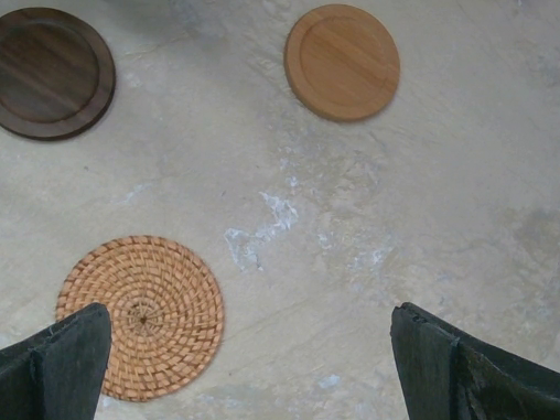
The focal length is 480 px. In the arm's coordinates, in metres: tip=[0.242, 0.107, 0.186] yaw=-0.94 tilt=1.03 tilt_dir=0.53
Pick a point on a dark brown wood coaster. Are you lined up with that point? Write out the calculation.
Dark brown wood coaster: pixel (43, 76)
Going straight down, the gripper lands at: (208, 317)
Error right in the picture ≈ -0.111 m
Error up in the picture ≈ 0.157 m
Picture right, in the arm's axes = (cos(yaw), sin(yaw)) = (cos(-0.94), sin(-0.94)) = (0.590, -0.808)
Picture up, in the arm's axes = (-sin(yaw), cos(yaw)) = (0.808, 0.590)
Move = error right × picture right + error up × picture up = -0.111 × (0.590, -0.808) + 0.157 × (0.808, 0.590) = (0.061, 0.182) m
New position = tip + move = (0.242, 0.107) + (0.061, 0.182) = (0.303, 0.289) m
Length of the move = √(0.061² + 0.182²) = 0.192 m
Lined up (within 0.02 m)? 0.192 ≥ 0.02, so no
